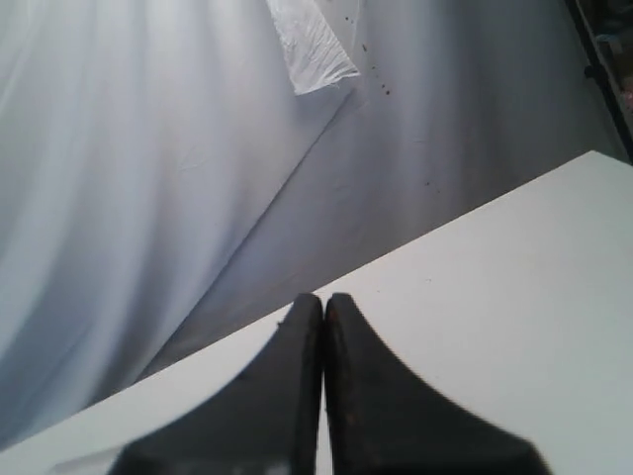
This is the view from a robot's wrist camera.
- How far is the tabletop located at column 514, row 298 located from the cloth located at column 149, row 178?
Options: 0.925 m | 0.600 m | 0.389 m
- 0.925 m
- Camera-wise, the tabletop located at column 514, row 298 or the cloth located at column 149, row 178, which is closer?
Options: the tabletop | the cloth
- the tabletop
- dist point column 70, row 284 to point column 261, row 71?
Options: 1.361 m | 0.709 m
- 0.709 m
